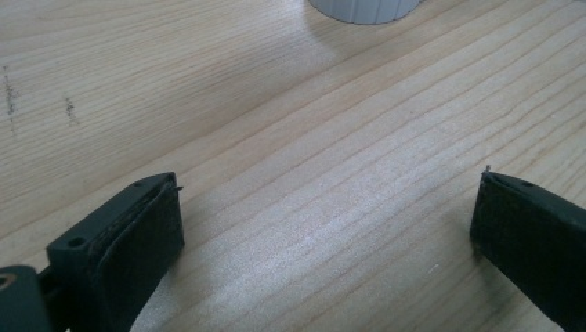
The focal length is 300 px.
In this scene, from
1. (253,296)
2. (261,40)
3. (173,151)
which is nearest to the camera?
(253,296)

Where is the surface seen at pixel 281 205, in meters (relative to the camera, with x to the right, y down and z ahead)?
(-0.004, 0.013, 0.100)

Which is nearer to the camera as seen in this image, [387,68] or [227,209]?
[227,209]

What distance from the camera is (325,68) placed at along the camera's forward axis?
12.7 cm

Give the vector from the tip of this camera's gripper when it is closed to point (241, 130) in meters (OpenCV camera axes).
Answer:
(-0.029, -0.021, 0.000)

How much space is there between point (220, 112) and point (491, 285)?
10.8 centimetres

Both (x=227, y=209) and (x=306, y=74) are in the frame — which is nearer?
(x=227, y=209)

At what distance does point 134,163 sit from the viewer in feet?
0.354

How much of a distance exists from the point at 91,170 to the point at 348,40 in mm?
117

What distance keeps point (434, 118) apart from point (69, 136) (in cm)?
14.0

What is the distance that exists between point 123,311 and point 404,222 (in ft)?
0.264

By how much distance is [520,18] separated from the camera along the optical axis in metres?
0.140

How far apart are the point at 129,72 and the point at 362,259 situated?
12.0cm

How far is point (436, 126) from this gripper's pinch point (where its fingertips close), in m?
0.050

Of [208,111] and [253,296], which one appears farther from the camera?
[208,111]

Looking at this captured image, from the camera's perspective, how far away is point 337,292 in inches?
3.47

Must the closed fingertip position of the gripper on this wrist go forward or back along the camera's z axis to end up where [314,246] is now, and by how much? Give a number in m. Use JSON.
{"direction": "back", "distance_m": 0.019}

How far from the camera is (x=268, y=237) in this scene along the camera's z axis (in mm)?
96

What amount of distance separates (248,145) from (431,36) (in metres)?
0.098

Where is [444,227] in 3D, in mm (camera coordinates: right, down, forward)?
(49, 20, 96)

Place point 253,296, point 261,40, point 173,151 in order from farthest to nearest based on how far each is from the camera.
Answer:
point 261,40 → point 173,151 → point 253,296

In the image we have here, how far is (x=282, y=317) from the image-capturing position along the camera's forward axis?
0.280 feet

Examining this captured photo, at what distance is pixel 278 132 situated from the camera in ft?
0.372

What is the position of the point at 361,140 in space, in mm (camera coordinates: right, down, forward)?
(25, -10, 111)

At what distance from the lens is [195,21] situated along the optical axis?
0.141 meters

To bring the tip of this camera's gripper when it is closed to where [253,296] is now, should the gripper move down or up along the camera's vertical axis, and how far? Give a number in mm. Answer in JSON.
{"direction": "down", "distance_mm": 31}

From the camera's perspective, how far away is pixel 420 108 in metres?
0.117
